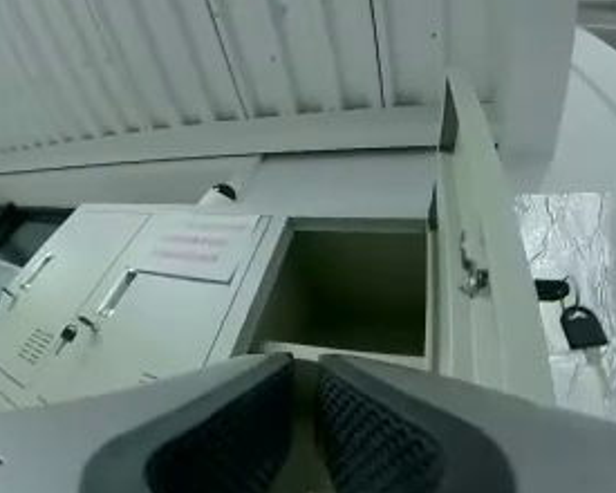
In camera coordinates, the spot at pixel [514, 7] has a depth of eighty-five centimetres.
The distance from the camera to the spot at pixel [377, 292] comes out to seventy centimetres.
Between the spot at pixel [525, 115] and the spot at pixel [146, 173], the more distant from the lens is the spot at pixel [146, 173].
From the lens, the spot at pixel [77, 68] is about one hundred sixty-eight centimetres away.
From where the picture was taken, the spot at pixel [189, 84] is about one hundred sixty-two centimetres away.
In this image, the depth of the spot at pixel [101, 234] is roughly sixty-nine centimetres.
